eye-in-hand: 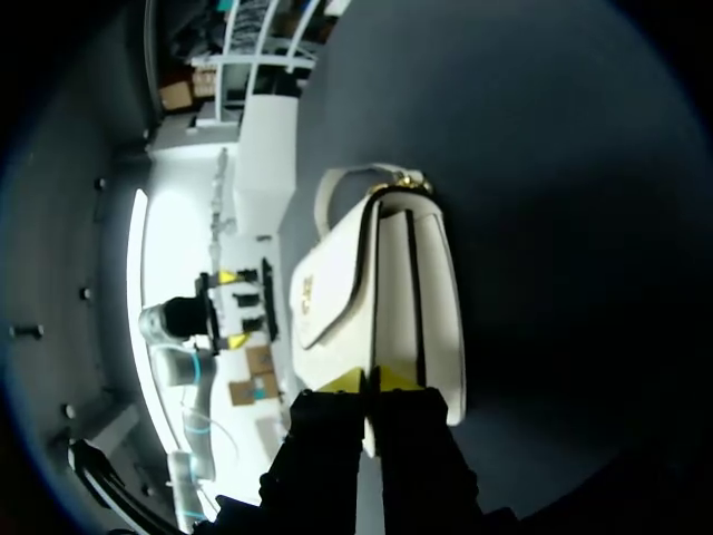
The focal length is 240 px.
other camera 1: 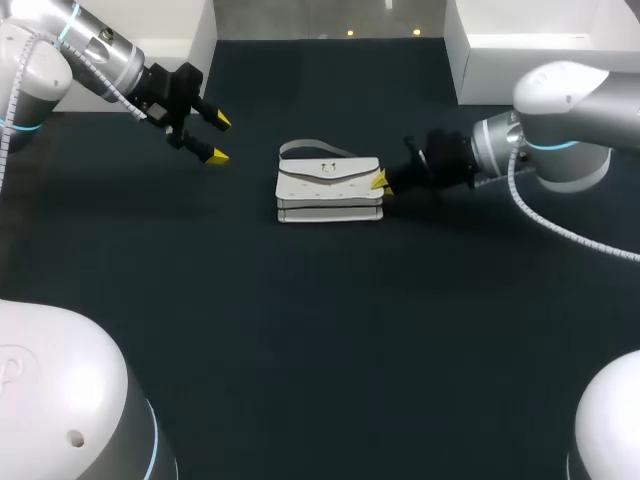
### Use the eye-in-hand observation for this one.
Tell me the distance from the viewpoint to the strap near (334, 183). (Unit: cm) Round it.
28 cm

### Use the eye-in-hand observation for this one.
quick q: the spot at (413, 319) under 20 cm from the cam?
yes

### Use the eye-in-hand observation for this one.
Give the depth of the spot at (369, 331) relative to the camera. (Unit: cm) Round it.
11 cm

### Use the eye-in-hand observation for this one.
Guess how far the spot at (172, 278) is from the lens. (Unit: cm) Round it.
210 cm

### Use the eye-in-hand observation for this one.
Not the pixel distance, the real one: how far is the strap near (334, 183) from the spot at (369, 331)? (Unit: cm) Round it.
23 cm

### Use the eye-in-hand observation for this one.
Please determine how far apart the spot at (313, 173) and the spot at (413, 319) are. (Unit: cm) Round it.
33 cm

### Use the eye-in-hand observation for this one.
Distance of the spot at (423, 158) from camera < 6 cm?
no

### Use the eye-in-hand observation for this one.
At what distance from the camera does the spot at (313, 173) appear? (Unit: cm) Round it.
36 cm

